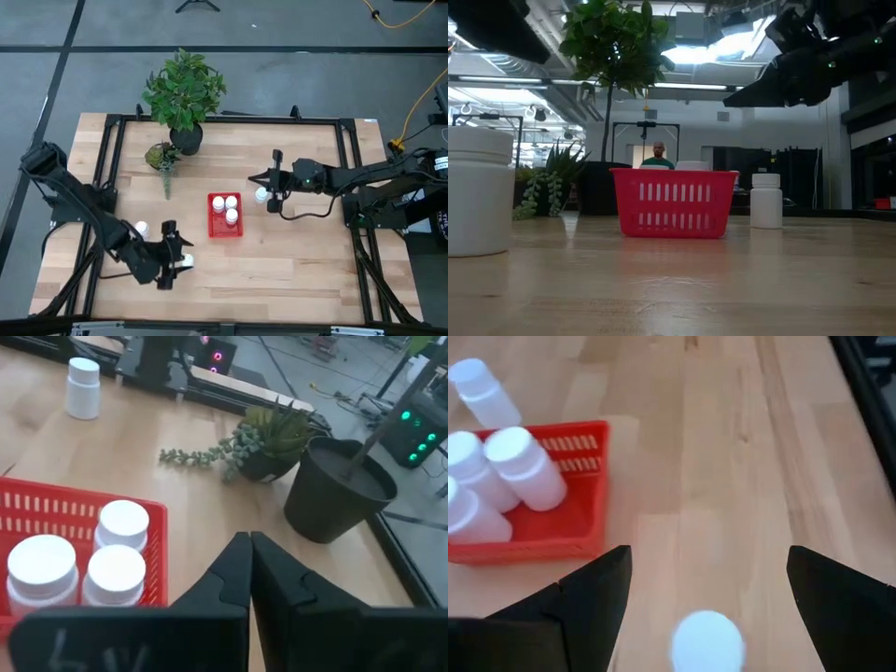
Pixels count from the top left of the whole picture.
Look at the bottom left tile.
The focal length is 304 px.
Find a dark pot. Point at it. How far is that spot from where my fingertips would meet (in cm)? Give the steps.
Where the fingertips would meet: pixel (248, 555), depth ~ 10.9 cm
Dark pot: pixel (338, 490), depth ~ 32.7 cm
Forward = object depth - fingertip depth = 32.7 - 10.9 = 21.8 cm
Right of the fingertips ~ 11.9 cm
Down from the fingertips ~ -3.3 cm
Total distance = sqrt(forward**2 + right**2 + down**2) = sqrt(21.8**2 + 11.9**2 + (-3.3)**2) = 25.1 cm
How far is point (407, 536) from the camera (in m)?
2.21
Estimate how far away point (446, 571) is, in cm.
205.9
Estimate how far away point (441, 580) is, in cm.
197.0
